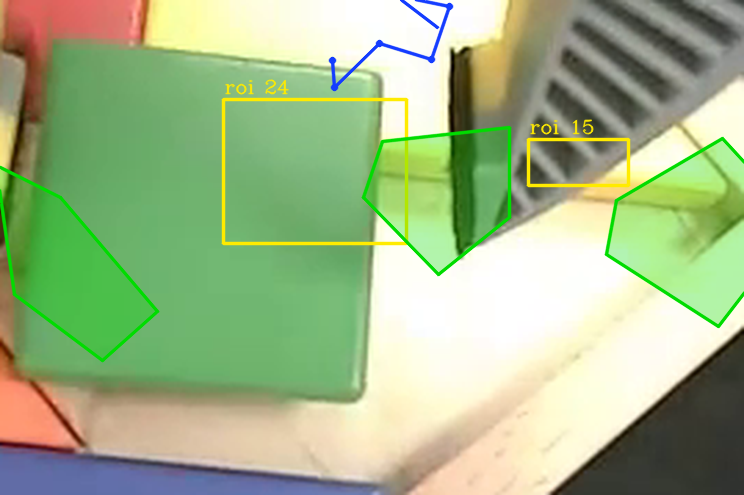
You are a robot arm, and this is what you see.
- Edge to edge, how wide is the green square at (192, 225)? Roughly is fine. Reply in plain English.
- For the green square at (192, 225), the width is 35 mm.
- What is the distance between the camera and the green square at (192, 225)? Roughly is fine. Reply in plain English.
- The range from the camera to the green square at (192, 225) is 129 mm.
